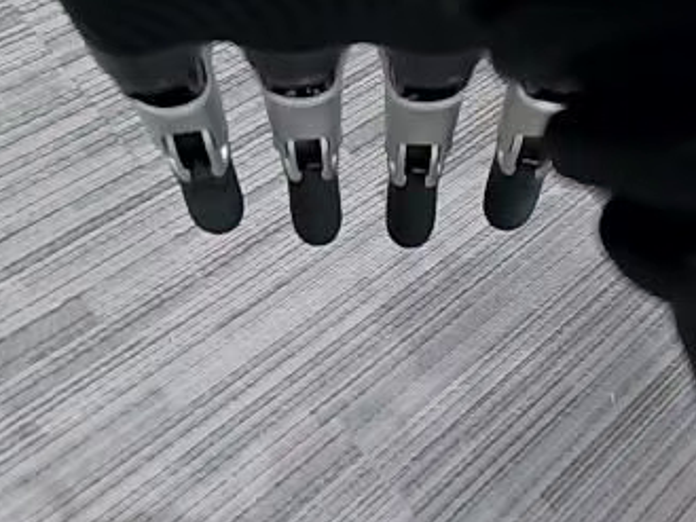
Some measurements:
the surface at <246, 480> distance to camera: 59.2cm.
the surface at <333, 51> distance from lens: 11.6cm.
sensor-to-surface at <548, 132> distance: 8.5cm.
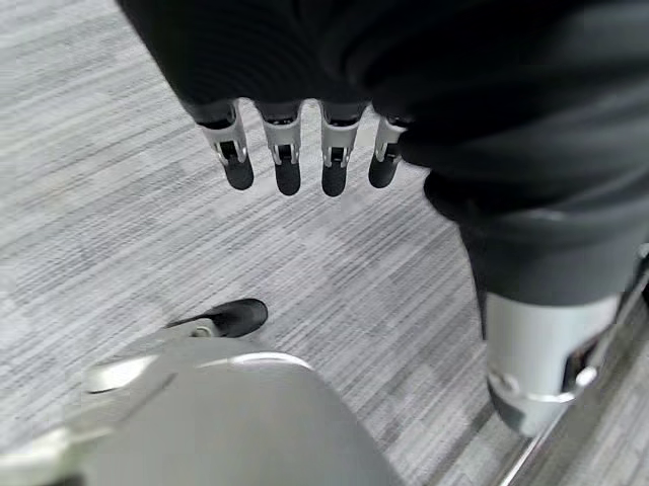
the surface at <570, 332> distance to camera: 6.7cm.
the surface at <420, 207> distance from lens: 78.2cm.
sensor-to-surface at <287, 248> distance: 65.3cm.
